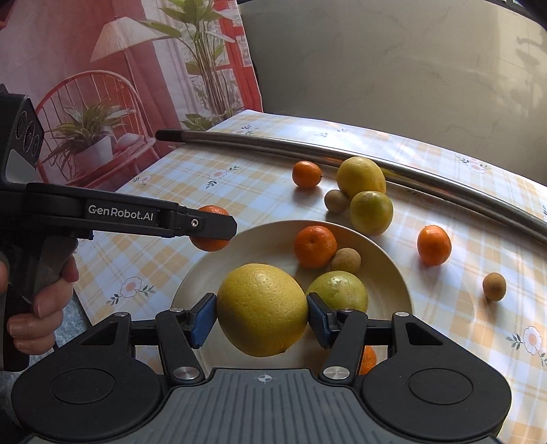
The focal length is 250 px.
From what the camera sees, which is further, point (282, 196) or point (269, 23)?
point (269, 23)

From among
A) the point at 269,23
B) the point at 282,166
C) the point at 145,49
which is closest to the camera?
the point at 282,166

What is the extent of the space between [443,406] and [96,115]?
92.9cm

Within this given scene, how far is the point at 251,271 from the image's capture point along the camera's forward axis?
0.13 metres

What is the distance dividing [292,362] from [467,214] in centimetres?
28.3

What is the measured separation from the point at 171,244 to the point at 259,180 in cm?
16.1

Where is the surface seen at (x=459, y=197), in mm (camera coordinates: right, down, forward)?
(251, -53, 248)

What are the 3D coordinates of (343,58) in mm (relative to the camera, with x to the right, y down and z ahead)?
(463, -1014, 1121)

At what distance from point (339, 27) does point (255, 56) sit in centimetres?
66.2

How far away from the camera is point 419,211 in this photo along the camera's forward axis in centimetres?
27.5

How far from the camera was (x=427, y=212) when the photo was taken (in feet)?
0.89

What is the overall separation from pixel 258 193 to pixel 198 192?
4.02 inches

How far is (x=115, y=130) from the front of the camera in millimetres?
697

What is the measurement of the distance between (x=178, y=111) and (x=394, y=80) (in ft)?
3.61

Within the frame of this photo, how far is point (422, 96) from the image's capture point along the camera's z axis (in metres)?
0.99

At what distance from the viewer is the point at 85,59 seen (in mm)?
496

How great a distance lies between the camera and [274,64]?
1406 millimetres

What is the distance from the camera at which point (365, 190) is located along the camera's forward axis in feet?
0.87

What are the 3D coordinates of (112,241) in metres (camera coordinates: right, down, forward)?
(-0.230, 0.005, 0.349)

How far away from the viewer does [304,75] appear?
134.7cm

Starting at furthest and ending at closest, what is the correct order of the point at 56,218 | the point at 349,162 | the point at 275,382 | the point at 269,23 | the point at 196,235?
the point at 269,23, the point at 349,162, the point at 196,235, the point at 56,218, the point at 275,382

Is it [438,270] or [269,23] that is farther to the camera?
[269,23]
